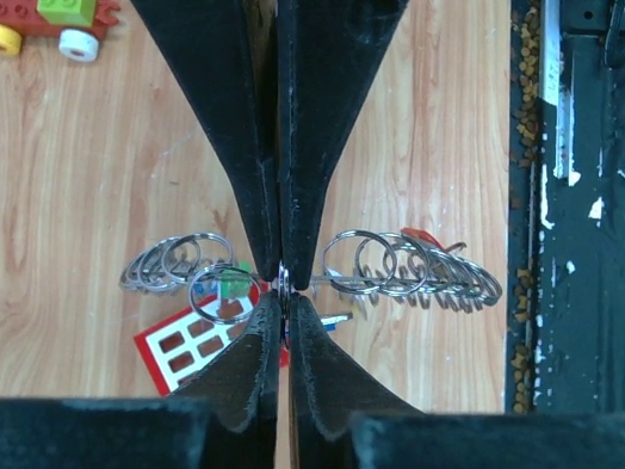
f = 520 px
Tell me the distance from the viewpoint to the surface at (271, 339). Tell me briefly. Answer: It's 106 mm away.
Give the depth of the surface at (167, 341) relative to the camera. Tell me briefly. Answer: 333 mm or so.
How far off is the surface at (292, 338) from whoever took this picture? Tell me briefly. Answer: Approximately 109 mm.
Quick sanity check: the surface at (41, 340) more than 710 mm out from the camera? (yes/no) Answer: No.
how far is it the surface at (366, 306) to the surface at (587, 108)
Tell me briefly. Answer: roughly 211 mm
